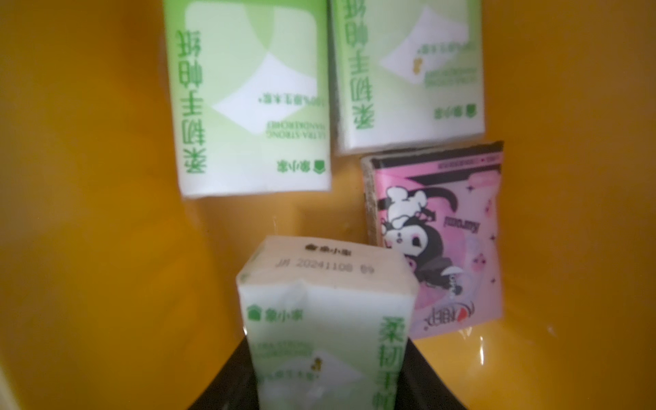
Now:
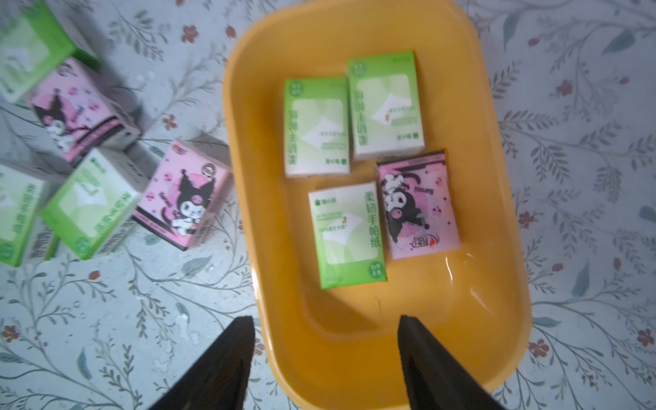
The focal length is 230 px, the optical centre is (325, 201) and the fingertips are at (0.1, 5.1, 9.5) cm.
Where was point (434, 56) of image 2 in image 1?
out of view
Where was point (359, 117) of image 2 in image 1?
[354, 59]
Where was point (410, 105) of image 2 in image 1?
[466, 40]
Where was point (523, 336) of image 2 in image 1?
out of view
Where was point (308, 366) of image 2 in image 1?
out of view
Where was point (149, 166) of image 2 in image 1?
out of view
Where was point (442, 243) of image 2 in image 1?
[477, 314]
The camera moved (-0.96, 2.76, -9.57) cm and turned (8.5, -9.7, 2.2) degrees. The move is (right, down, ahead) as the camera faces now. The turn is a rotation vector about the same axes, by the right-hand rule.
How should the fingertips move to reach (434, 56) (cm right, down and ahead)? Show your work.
In image 1: out of view, so can't triangulate
Depth ≈ 17.6 cm
Right of the camera ≈ 8.4 cm
Down from the camera ≈ -10.4 cm
Offset = (right, down, depth) − fingertips = (8.4, -10.4, 17.6) − (0.1, 5.1, 9.5) = (8.3, -15.5, 8.1) cm
Between the fingers? no
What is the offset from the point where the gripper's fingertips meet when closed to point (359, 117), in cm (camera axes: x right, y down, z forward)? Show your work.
In image 1: (354, 59)
Lens distortion: small, but non-square pixels can throw off triangulation
Depth ≈ 17.8 cm
Right of the camera ≈ 2.6 cm
Down from the camera ≈ -6.1 cm
Offset = (right, down, depth) − fingertips = (2.6, -6.1, 17.8) − (0.1, 5.1, 9.5) = (2.5, -11.2, 8.3) cm
Between the fingers? no
